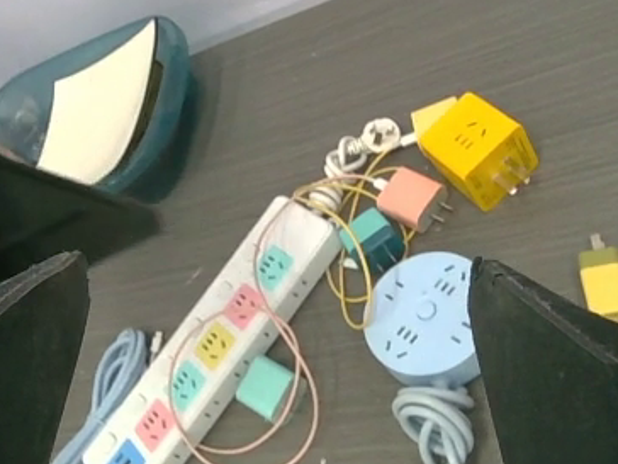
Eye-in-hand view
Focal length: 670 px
the surface at (440, 356) camera distance: 47 centimetres
closest to lens, the surface at (165, 310) or the surface at (410, 228): the surface at (410, 228)
the surface at (564, 271) z-depth: 49 centimetres
